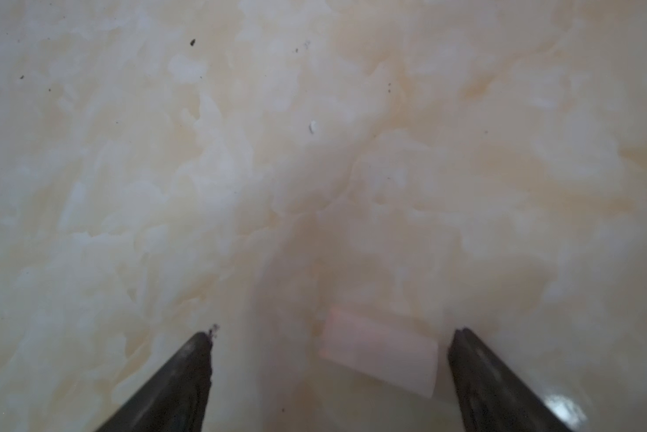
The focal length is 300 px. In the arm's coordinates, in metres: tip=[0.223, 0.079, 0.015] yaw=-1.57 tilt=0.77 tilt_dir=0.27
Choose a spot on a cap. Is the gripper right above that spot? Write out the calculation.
Cap: pixel (381, 352)
Where the gripper would land: (336, 339)
Offset right in the picture: about 0.016 m
Offset up in the picture: about -0.003 m
Picture right, in the arm's axes = (cos(yaw), sin(yaw)) = (cos(-1.57), sin(-1.57)) = (0.001, -1.000)
Picture up, in the arm's axes = (-sin(yaw), cos(yaw)) = (1.000, 0.001)
Move = offset right * picture right + offset up * picture up = 0.016 * (0.001, -1.000) + (-0.003) * (1.000, 0.001) = (-0.003, -0.016) m
Target = tip + move = (0.223, 0.079) + (-0.003, -0.016) = (0.220, 0.063) m
Length of the move = sqrt((-0.003)^2 + (-0.016)^2) = 0.016 m
Lined up (within 0.02 m)? 0.016 < 0.02, so yes
